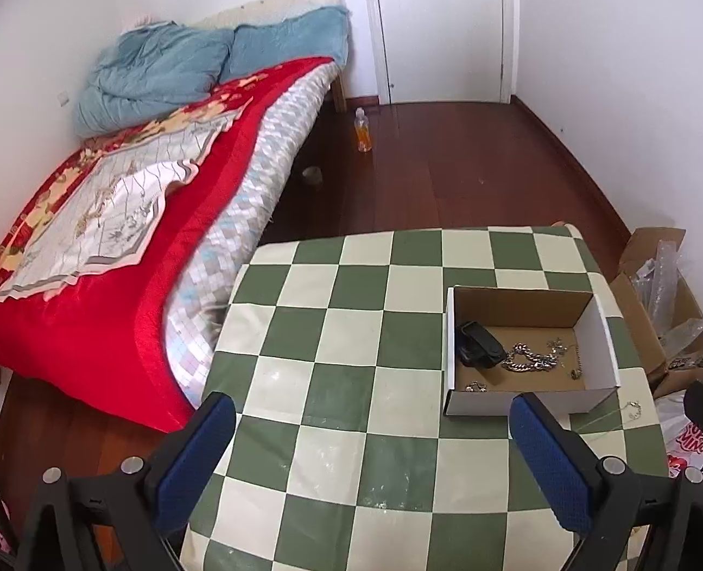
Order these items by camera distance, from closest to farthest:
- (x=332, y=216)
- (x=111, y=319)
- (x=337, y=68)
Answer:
(x=111, y=319) < (x=332, y=216) < (x=337, y=68)

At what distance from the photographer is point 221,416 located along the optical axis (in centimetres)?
9.7

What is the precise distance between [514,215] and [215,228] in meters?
1.05

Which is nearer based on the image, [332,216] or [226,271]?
[226,271]

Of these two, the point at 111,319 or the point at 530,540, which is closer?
the point at 530,540

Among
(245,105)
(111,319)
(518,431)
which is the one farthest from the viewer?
(245,105)

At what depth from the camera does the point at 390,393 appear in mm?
349

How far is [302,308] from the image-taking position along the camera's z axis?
0.45m

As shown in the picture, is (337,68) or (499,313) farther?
(337,68)

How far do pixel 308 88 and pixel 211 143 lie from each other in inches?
21.95

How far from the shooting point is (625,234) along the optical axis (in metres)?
0.93

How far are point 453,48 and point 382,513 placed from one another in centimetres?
232.5

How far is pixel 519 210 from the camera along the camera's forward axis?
1163mm

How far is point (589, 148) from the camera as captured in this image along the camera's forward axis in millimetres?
1105

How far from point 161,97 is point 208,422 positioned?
1.86 m

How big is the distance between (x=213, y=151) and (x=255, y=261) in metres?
0.43

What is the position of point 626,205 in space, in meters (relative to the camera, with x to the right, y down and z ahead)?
(1.019, -0.314, 0.907)

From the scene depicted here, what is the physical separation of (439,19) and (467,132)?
2.706 feet

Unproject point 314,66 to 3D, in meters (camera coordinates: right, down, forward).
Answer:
(-0.188, -1.022, 1.309)

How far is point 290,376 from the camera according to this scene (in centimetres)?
38.2

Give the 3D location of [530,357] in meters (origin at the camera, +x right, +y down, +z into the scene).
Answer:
(0.207, 0.083, 0.340)

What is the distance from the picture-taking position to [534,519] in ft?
0.75

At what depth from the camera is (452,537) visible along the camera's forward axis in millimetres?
238
